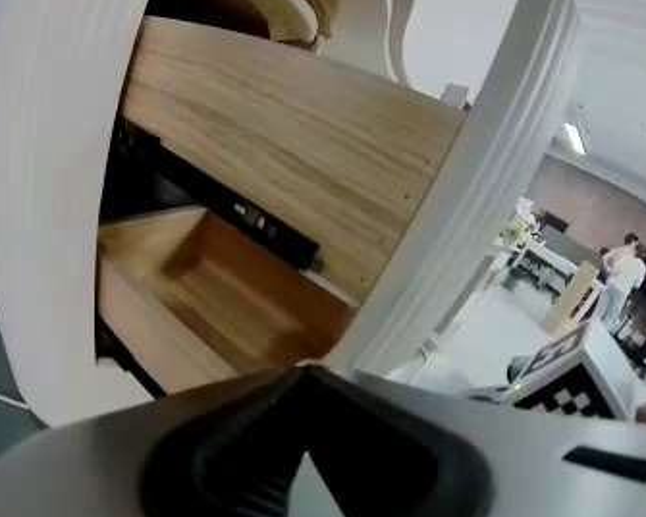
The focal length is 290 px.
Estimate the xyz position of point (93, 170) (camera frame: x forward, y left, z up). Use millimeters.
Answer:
(186, 183, 68)

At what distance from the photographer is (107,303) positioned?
247 mm

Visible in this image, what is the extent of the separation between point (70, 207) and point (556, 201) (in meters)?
6.358

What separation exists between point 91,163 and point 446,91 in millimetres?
1452

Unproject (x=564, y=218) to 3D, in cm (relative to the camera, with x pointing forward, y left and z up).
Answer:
(447.2, -437.4, 62.5)

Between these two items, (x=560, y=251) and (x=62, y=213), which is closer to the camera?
(x=62, y=213)

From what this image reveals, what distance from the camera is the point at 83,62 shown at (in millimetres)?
137

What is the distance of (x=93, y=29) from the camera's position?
0.126 m

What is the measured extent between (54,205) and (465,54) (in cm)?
161.9

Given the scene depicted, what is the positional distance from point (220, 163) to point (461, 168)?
4.92 inches

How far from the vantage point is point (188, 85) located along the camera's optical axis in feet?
0.484

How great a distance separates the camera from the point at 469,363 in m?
1.741

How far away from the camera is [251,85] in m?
0.134

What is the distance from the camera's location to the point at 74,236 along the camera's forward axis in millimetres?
207

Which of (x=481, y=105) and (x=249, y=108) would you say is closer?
(x=481, y=105)

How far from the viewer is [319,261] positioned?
147 millimetres

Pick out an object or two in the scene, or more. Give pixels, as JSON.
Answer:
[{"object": "drawer", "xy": [201, 296]}]

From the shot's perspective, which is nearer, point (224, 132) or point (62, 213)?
point (224, 132)
